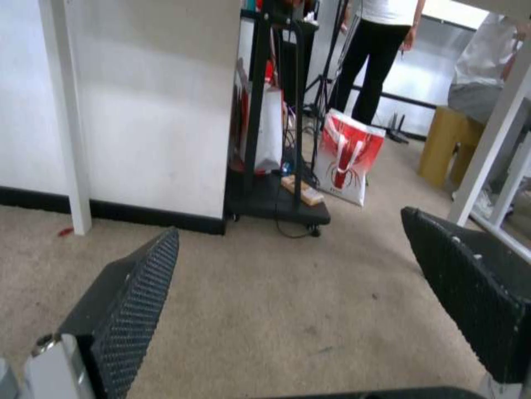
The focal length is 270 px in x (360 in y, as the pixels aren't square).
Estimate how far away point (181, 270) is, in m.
0.780
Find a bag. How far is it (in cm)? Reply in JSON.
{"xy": [351, 144], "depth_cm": 129.0}
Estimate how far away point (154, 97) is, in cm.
77.4
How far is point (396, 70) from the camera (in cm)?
279.9
